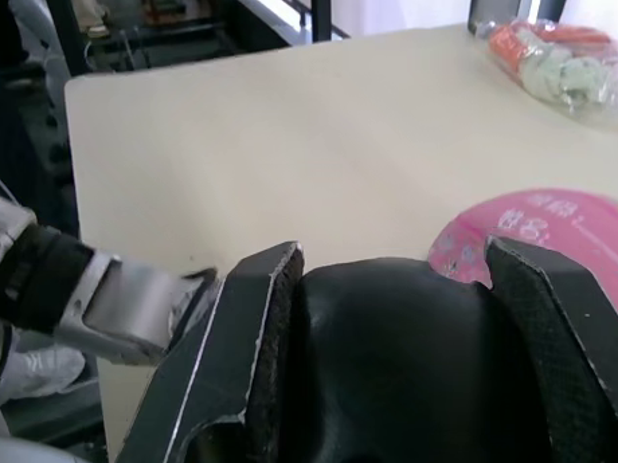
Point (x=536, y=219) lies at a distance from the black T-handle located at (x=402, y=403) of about 25.0 cm.
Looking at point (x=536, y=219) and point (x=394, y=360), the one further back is point (x=536, y=219).
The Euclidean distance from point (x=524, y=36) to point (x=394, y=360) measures 81.2 cm.
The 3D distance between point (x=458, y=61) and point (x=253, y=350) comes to 87.6 cm.
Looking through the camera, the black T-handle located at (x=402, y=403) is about 6.8 cm away.
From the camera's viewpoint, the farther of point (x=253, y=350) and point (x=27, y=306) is point (x=27, y=306).
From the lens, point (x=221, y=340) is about 6.7 cm away.
